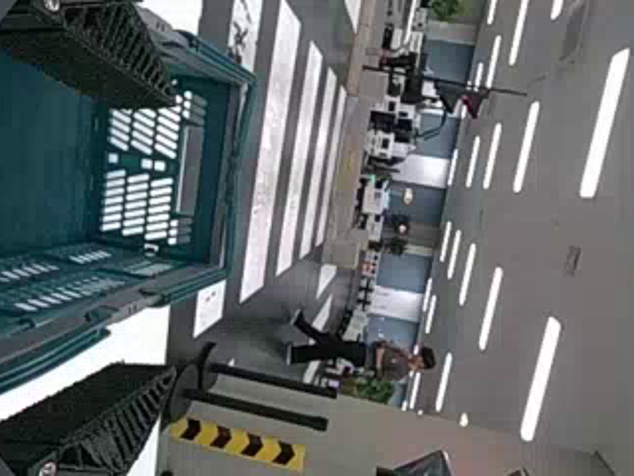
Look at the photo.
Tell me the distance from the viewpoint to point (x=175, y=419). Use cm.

The depth is 252.6cm.

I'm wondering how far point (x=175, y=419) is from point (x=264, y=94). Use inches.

It's about 84.9in.

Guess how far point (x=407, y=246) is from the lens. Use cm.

About 1373.7cm from the camera.

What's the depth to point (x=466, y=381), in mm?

Roughly 6843mm from the viewpoint.

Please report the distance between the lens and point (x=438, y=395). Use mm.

It's roughly 8852mm from the lens.

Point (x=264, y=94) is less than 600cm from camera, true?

yep

